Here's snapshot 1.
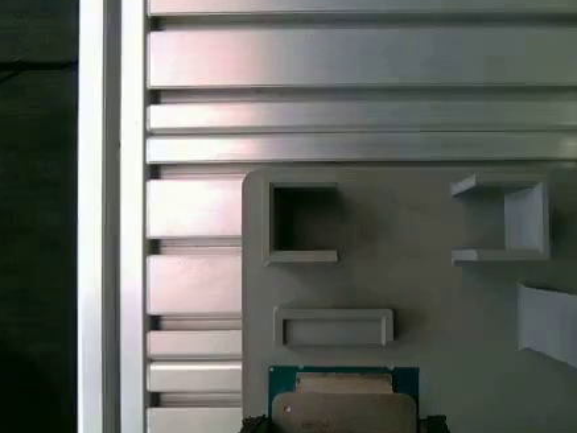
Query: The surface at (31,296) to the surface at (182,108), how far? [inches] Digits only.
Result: 37.9
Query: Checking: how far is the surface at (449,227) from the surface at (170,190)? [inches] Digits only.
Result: 5.7
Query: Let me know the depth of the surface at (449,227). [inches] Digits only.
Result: 10.2
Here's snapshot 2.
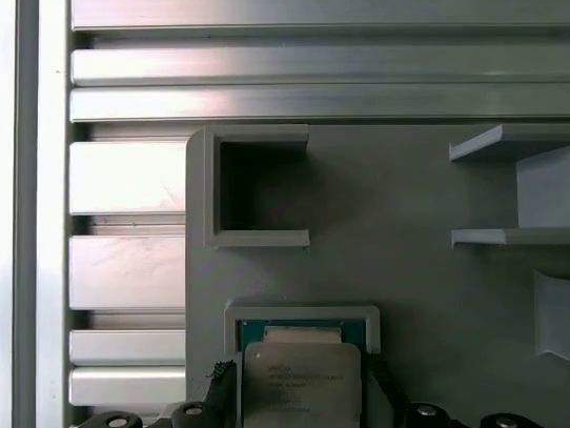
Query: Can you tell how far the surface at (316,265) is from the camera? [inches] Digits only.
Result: 6.6
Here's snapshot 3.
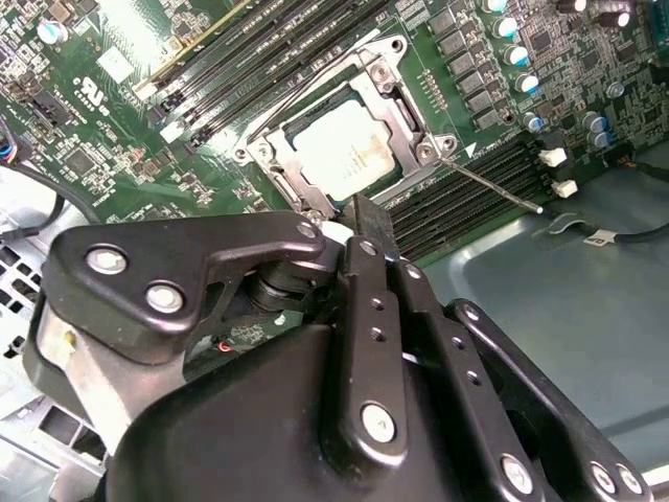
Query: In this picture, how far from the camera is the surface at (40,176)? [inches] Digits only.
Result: 8.5
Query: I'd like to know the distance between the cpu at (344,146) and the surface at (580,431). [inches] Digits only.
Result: 6.2
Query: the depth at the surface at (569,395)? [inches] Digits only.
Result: 6.2
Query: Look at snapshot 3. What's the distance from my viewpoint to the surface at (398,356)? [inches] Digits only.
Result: 3.1
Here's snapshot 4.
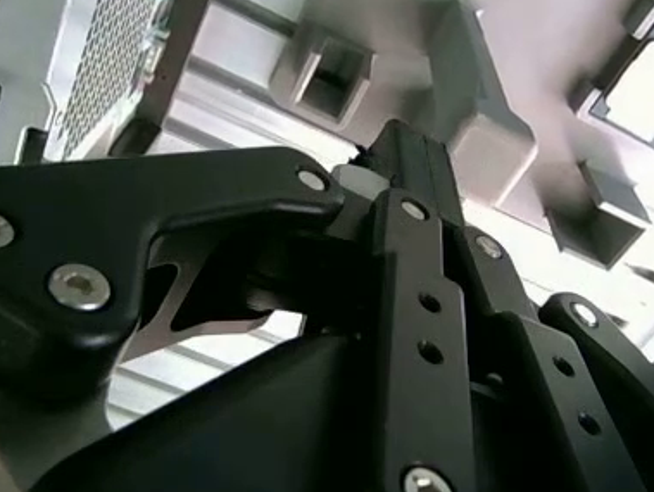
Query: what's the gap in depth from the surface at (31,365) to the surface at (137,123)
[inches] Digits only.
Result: 11.2
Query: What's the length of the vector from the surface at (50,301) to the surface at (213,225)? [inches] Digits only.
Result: 1.2
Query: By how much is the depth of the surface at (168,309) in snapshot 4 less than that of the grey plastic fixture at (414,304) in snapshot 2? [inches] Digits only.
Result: 2.7
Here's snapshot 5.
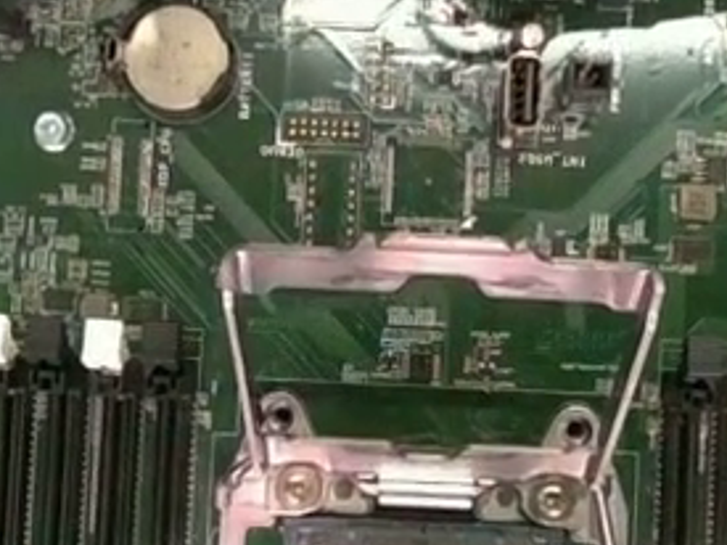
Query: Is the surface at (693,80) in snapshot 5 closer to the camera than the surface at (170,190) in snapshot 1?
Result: Yes.
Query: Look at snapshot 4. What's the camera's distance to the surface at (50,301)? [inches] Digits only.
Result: 2.8
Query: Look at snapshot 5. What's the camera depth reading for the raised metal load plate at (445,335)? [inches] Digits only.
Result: 7.8
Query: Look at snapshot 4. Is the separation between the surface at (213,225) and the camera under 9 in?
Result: Yes.
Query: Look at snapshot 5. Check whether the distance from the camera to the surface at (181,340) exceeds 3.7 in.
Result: Yes.
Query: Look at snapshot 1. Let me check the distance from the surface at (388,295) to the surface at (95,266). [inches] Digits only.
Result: 6.0
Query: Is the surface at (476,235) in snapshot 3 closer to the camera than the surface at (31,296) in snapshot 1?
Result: Yes.
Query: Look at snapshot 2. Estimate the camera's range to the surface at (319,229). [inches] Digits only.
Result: 6.6
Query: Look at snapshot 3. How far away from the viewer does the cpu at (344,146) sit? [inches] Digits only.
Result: 8.2
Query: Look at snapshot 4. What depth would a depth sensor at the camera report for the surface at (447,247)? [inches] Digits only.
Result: 4.9
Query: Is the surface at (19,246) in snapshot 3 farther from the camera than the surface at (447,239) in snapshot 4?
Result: Yes.
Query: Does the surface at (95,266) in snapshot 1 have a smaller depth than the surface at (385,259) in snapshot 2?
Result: No.
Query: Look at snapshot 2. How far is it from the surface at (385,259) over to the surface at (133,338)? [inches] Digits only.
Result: 4.3
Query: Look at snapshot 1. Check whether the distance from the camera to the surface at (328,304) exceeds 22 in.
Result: No.
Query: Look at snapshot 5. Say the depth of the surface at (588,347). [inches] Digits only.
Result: 7.8
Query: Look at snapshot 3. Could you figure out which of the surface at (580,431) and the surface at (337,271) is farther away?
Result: surface at (337,271)
